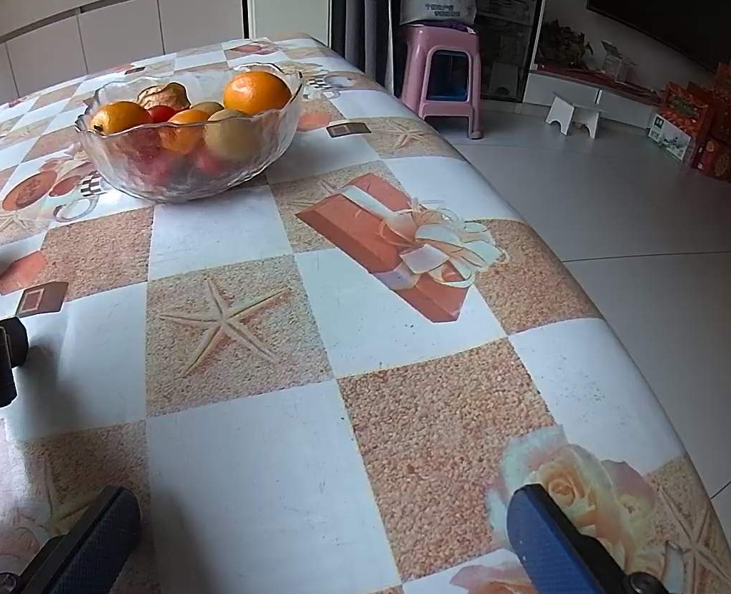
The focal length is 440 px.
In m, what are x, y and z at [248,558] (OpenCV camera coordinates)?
(-0.029, 0.066, 0.094)

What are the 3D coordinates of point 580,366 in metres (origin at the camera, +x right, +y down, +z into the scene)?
(0.078, 0.022, 0.144)

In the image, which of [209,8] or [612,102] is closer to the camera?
[209,8]

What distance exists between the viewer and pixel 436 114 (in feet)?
5.345

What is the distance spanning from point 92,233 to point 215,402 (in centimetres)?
13.0

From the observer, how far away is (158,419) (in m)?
0.121

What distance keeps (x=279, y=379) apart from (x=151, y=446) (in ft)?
0.150

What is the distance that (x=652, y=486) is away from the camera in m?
0.110

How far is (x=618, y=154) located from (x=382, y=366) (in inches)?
95.22

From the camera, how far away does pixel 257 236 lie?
0.190m

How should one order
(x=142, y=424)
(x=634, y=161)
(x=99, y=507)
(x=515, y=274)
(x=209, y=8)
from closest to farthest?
(x=99, y=507), (x=142, y=424), (x=515, y=274), (x=209, y=8), (x=634, y=161)

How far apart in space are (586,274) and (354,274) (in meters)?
1.171

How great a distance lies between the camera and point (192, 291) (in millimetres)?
162

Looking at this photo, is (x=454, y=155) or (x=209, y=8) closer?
(x=454, y=155)

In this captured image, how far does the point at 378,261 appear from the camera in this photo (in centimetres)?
18.0

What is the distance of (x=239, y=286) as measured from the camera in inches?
6.52

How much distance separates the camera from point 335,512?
0.106 meters
